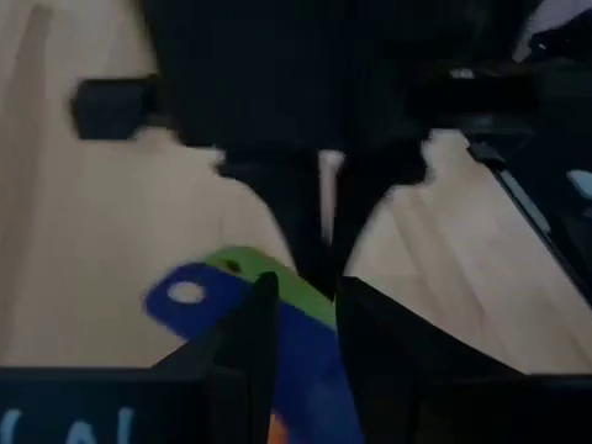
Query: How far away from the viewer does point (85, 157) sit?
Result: around 22.7 cm
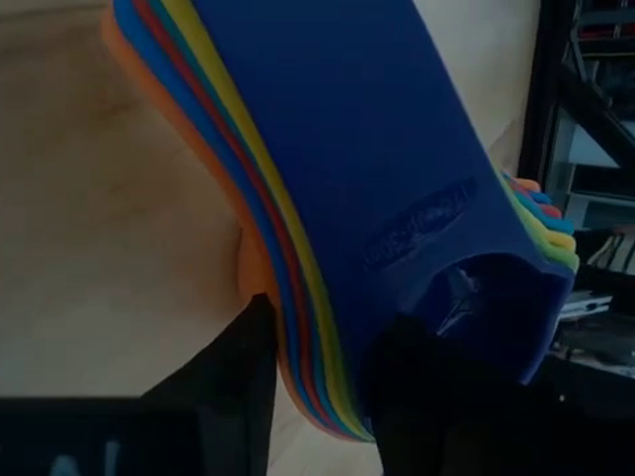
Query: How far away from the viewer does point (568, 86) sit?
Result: around 43.3 cm
